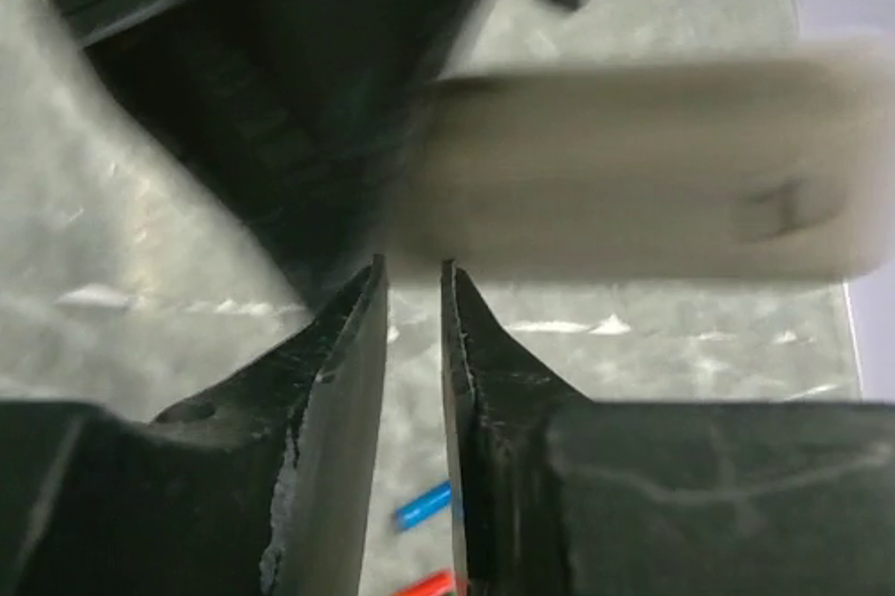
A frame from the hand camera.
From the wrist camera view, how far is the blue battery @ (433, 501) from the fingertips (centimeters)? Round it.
23 centimeters.
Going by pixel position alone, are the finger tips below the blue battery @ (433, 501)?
No.
